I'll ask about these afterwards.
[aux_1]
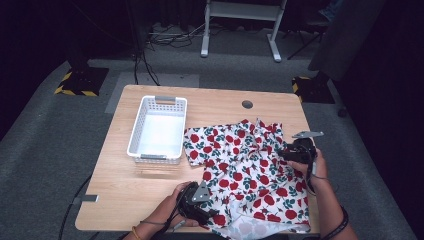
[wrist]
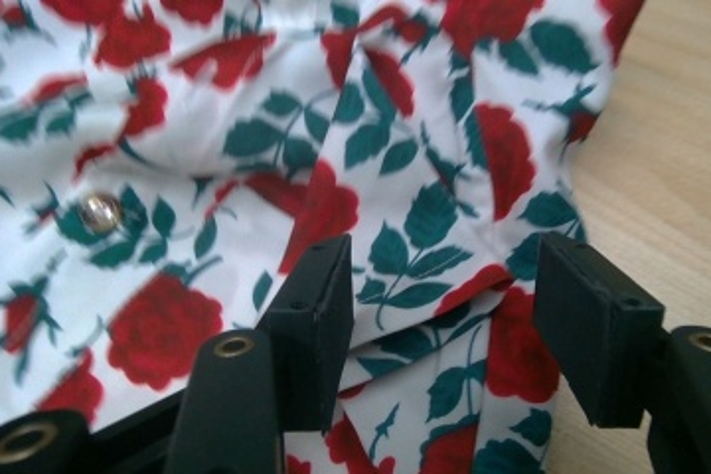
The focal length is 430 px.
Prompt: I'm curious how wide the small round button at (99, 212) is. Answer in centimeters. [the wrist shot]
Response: Approximately 1.4 cm.

